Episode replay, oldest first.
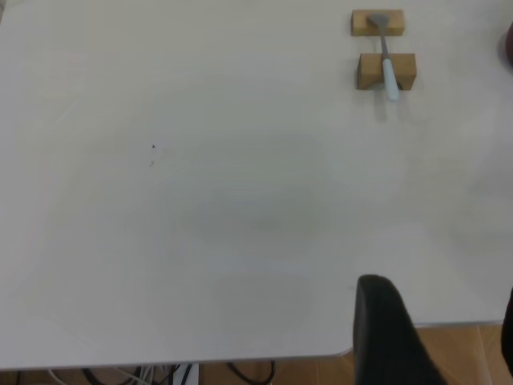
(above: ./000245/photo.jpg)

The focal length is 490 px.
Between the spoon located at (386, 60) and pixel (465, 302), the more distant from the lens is the spoon located at (386, 60).
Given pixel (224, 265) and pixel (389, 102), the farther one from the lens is pixel (389, 102).
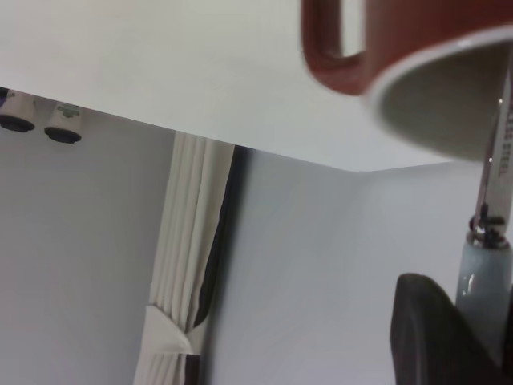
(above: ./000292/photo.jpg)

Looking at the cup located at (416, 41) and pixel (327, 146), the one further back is pixel (327, 146).
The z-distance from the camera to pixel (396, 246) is 24.1 inches.
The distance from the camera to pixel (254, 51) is 13.2 inches.
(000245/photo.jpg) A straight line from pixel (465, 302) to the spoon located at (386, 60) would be 10.5 inches long.
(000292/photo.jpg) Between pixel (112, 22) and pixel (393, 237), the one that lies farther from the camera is pixel (393, 237).
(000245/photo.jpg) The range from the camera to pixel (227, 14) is 24.8 inches.
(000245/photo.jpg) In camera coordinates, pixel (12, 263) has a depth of 19.6 inches.
